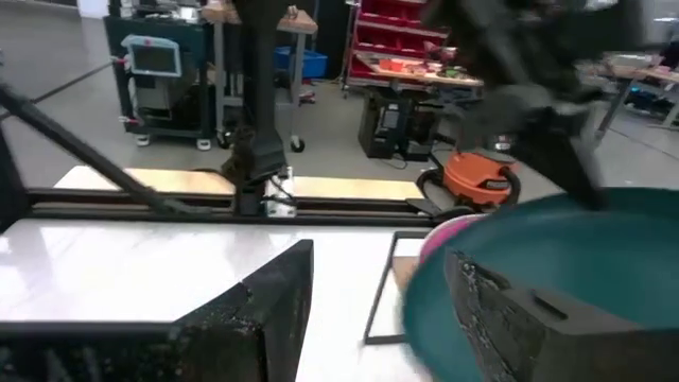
Determine if the dark teal plate at pixel <599, 256> is positioned left of the end effector. (yes/no)
=> no
How far does the hand have to reach forward to get level with the dark teal plate at pixel <599, 256>? (Unit: m)
=> 0.12m
I'd like to know the vertical offset, gripper frame, from my fingers' line to the dark teal plate at pixel <599, 256>. (Unit: m)
=> 0.08m down
